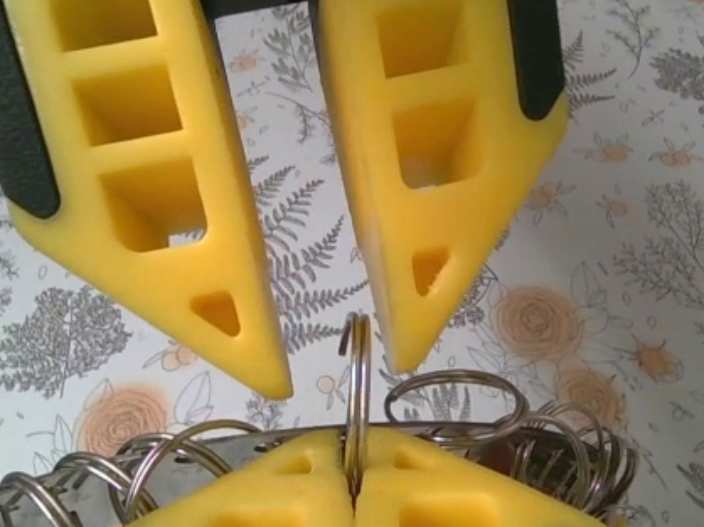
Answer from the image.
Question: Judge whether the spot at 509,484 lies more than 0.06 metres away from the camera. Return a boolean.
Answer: true

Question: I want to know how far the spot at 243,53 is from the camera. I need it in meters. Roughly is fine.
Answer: Estimated at 0.44 metres.

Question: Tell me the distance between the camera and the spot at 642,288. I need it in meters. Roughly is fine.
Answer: Somewhere near 0.33 metres.

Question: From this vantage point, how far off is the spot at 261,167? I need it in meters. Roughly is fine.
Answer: I'd estimate 0.38 metres.

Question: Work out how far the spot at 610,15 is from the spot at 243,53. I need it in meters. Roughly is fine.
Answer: It comes to 0.26 metres.

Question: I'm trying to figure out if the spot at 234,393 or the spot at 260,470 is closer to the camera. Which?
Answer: It's the spot at 260,470.

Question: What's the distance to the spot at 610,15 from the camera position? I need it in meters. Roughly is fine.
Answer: 0.46 metres, roughly.

